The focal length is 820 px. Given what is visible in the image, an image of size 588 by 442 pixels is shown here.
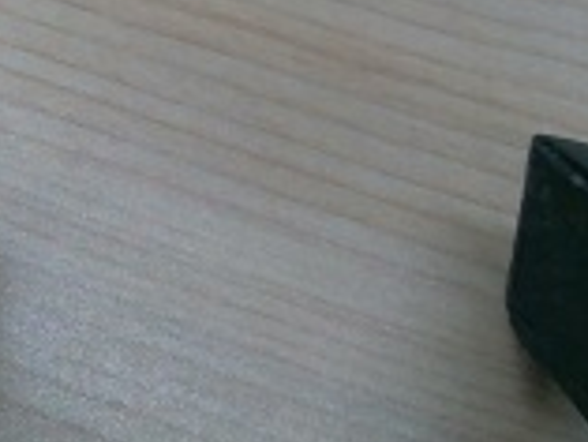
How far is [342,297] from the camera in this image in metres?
0.107

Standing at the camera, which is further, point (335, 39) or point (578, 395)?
point (335, 39)

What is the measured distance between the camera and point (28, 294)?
10.1 centimetres

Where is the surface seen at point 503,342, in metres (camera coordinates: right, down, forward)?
(0.025, 0.015, 0.108)

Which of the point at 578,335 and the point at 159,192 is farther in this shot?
the point at 159,192

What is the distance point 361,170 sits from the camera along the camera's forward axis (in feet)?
0.377

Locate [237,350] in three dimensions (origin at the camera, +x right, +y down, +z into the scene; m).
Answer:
(-0.007, 0.016, 0.102)

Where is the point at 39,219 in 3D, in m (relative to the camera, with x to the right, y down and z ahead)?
(-0.034, 0.000, 0.105)

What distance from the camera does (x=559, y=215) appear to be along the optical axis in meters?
0.085

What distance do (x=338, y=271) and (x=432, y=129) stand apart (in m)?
0.026

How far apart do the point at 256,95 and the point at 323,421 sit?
4.6 centimetres

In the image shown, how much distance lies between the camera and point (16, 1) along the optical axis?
11.8 centimetres

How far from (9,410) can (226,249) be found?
0.033 m

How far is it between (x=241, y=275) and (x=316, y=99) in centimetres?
2.9

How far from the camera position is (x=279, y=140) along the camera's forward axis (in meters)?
0.115

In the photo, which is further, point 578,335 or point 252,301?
point 252,301

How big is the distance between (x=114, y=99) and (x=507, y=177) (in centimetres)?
5.6

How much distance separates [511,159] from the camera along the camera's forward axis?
119 millimetres

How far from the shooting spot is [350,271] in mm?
109

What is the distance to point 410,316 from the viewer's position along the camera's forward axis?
0.107 metres
